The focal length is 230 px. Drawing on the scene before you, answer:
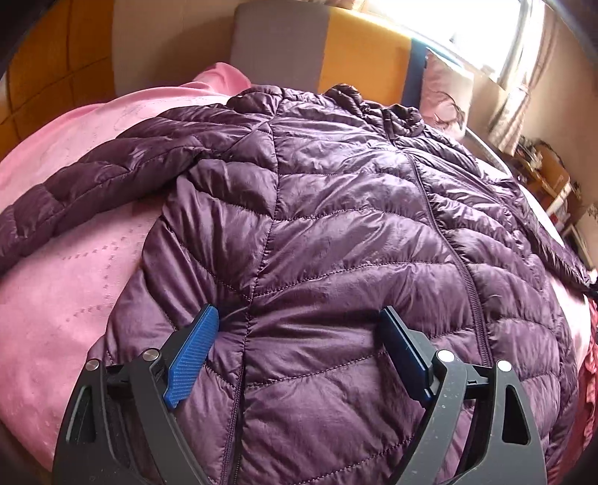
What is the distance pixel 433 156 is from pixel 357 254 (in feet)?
0.818

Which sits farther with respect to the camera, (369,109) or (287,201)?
(369,109)

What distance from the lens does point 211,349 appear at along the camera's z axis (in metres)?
0.097

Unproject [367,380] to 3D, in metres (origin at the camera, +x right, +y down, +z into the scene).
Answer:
(0.030, 0.061, 0.086)

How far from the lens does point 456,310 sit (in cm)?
10.6

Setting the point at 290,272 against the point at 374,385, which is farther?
the point at 290,272

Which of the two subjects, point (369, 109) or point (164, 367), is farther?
point (369, 109)

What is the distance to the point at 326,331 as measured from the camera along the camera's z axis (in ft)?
0.327

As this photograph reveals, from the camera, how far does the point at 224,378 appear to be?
0.088 m

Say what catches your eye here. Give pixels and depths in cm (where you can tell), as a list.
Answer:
- pillow (445, 92): 72.3 cm
- pink bedsheet (59, 283)
- purple quilted puffer jacket (336, 208): 15.0 cm

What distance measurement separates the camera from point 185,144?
159 mm

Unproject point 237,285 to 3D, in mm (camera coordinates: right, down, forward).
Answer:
(-31, 22, 113)

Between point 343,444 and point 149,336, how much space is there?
0.334 ft

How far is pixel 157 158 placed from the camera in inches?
5.86

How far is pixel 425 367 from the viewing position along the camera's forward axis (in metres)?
0.065

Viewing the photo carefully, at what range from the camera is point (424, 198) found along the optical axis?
0.181 meters

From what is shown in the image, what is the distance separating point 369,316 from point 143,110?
44.8cm

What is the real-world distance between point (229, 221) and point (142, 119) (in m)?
0.302
